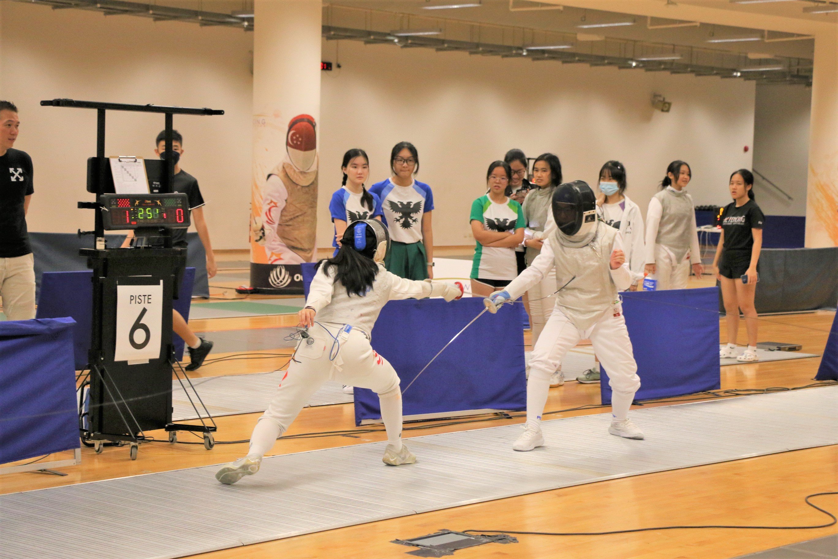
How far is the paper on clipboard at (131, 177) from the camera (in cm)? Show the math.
Edge pixels: (112, 174), (146, 174)
Physical span ~ 15.8 cm
Span in pixels = 146 - 112 = 34 px
Focal length ~ 1860 px
Distance from the camera = focal length * physical span / span in pixels = 1860 * 15.8 / 34 = 864.4 cm
